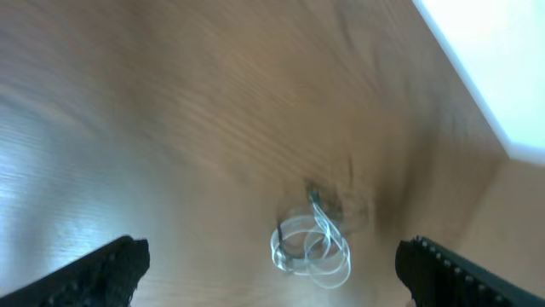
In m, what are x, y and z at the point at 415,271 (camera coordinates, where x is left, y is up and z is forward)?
(-0.047, -0.039, 0.091)

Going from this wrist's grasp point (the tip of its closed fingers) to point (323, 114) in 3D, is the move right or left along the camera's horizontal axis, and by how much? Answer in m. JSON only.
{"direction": "right", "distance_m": 0.070}

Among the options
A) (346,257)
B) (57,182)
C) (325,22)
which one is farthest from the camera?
(346,257)

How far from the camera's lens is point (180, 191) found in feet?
1.030

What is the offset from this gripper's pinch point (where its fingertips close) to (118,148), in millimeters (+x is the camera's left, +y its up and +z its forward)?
(149, 39, 170)

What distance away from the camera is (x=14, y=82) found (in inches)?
8.30

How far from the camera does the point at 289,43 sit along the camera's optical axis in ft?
1.074

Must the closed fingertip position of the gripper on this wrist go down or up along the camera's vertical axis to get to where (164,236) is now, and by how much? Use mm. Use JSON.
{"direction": "down", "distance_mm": 63}

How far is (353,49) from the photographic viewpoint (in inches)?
15.15

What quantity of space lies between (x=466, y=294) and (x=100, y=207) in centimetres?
30.2

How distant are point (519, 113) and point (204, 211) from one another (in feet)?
2.308

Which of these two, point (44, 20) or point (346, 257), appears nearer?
point (44, 20)

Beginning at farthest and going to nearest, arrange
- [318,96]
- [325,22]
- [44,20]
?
[318,96] → [325,22] → [44,20]

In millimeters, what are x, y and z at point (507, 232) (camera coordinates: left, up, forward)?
(-718, -242, 845)

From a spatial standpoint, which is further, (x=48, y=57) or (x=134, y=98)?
(x=134, y=98)

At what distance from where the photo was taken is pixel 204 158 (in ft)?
1.041

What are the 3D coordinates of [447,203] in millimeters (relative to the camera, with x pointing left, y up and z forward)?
(-469, -134, 745)

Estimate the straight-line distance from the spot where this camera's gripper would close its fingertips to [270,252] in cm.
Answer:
35.4

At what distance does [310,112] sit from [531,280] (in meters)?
0.888

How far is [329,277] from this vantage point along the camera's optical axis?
545mm

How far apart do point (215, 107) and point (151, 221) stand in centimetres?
14.5

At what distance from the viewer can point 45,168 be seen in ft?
0.783

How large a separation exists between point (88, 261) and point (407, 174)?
1.974ft

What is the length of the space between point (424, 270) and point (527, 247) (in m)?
1.025

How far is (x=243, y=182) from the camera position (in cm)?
35.8

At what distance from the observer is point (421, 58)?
0.474 metres

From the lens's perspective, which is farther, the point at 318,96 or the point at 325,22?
the point at 318,96
